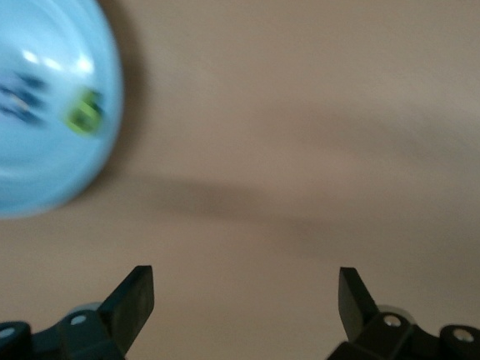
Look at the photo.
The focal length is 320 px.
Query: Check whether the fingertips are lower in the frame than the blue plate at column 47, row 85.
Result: Yes.
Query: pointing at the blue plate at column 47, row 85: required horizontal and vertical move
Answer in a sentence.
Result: Adjust 5.8 inches left and 4.4 inches up.
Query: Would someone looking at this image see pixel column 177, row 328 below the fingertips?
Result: Yes.
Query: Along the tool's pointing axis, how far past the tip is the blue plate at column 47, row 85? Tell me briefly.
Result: Around 3.0 inches to go.
